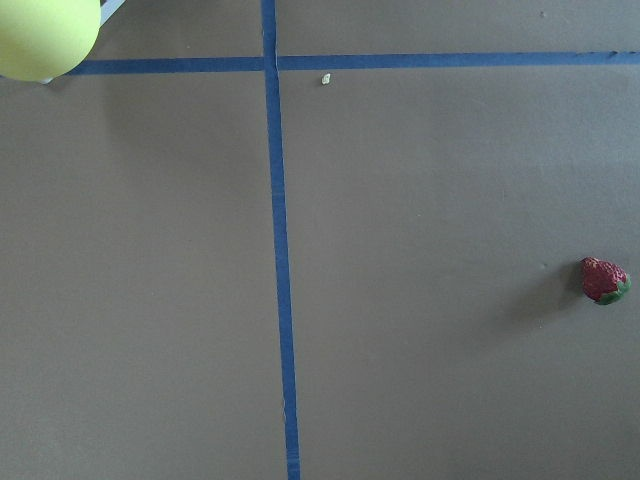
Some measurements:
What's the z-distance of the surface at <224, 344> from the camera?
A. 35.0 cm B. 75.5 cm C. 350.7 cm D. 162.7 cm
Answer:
A
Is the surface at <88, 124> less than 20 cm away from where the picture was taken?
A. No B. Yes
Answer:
A
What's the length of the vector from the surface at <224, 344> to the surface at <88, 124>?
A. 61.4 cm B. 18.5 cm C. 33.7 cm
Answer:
B
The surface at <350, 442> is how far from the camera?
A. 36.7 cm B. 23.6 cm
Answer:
A
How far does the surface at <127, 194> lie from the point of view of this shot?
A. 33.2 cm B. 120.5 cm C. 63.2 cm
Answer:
A
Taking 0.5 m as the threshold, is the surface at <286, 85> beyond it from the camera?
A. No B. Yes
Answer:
A
